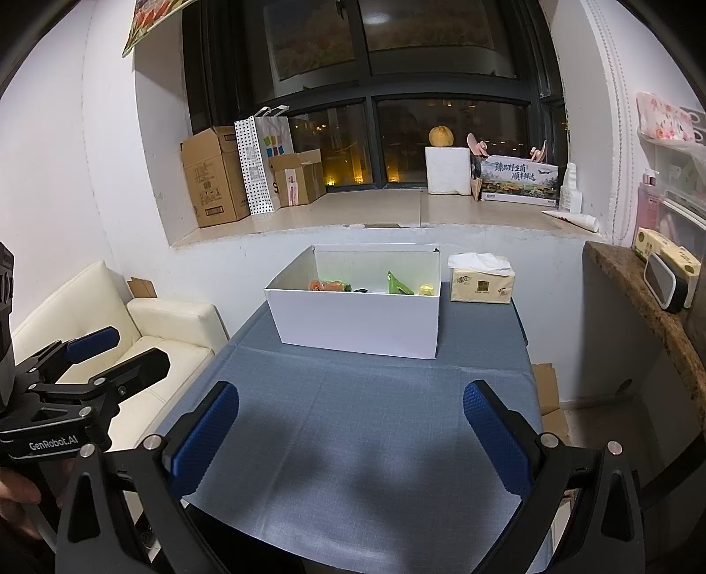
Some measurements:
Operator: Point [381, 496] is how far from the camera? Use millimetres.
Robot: 250 millimetres or so.
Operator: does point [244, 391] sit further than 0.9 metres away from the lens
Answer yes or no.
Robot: No.
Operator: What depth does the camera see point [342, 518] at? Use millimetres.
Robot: The camera is 232 millimetres from point [342, 518].
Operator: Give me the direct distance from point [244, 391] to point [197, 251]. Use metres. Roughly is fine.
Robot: Estimated: 0.65 metres.
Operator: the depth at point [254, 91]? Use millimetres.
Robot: It's about 993 millimetres away.
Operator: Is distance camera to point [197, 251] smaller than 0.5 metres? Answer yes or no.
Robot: No.
